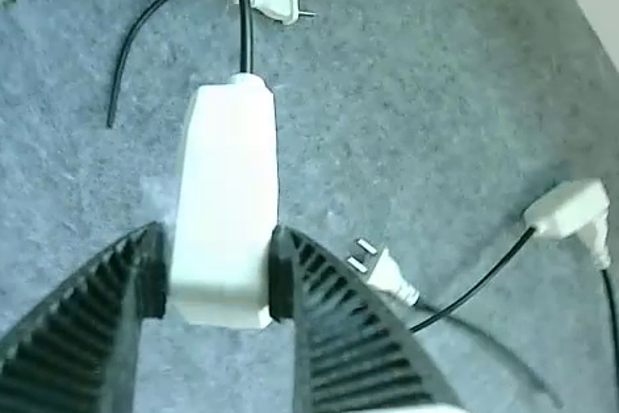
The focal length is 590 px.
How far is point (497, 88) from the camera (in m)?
0.405
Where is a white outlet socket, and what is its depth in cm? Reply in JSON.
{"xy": [226, 195], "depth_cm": 13.8}
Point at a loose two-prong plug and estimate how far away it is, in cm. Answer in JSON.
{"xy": [279, 4], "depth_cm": 33.7}
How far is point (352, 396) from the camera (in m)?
0.083
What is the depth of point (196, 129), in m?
0.153
